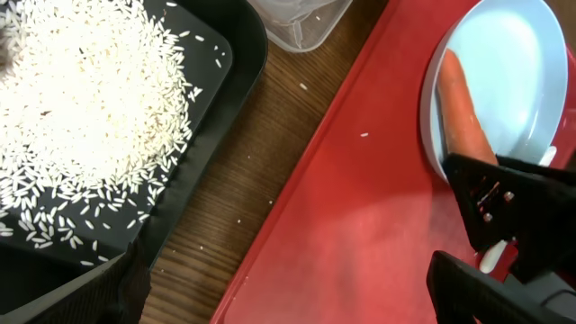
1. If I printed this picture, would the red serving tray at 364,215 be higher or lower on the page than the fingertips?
Higher
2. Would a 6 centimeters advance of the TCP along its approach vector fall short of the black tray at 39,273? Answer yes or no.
No
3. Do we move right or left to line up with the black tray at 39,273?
Left
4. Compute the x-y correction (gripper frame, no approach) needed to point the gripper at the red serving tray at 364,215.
6.7 centimeters right; 8.0 centimeters down
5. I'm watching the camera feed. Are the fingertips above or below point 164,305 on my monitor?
Above
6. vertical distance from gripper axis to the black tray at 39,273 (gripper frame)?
5.2 centimeters down
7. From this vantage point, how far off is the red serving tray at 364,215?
25.3 centimeters
